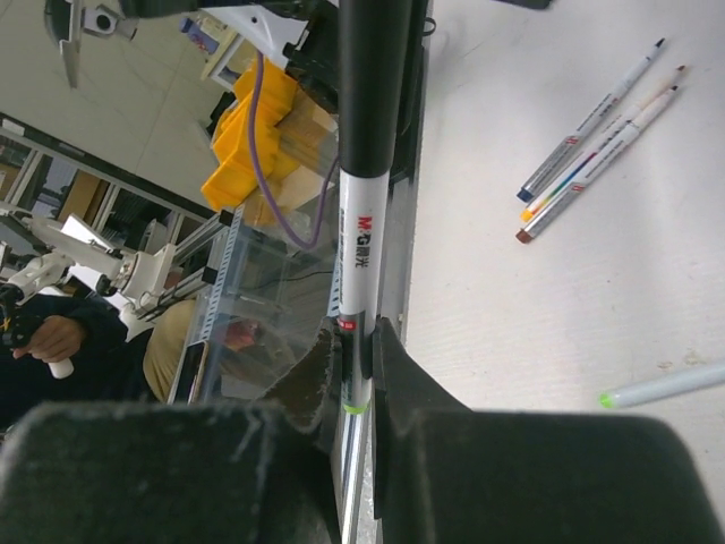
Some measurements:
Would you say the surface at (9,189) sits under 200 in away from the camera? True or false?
true
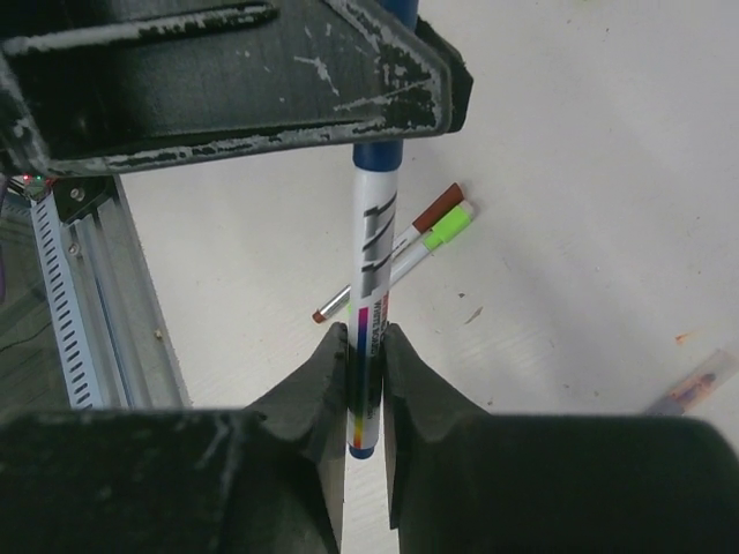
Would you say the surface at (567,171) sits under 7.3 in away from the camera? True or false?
false
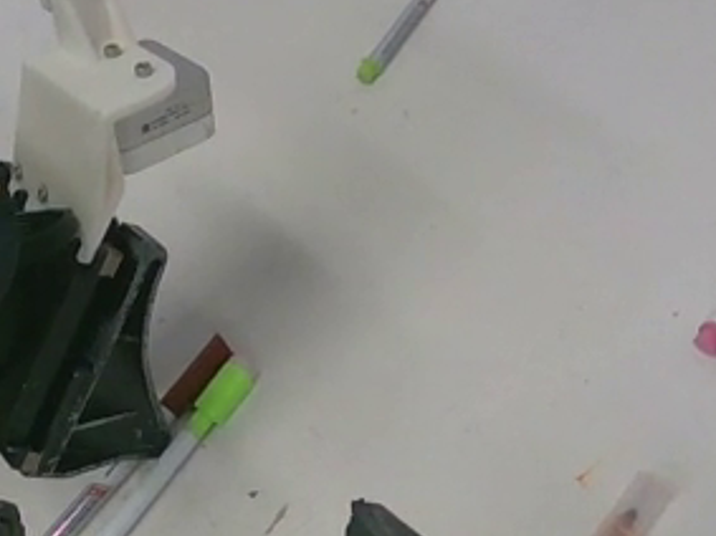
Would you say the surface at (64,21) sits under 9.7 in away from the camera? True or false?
false
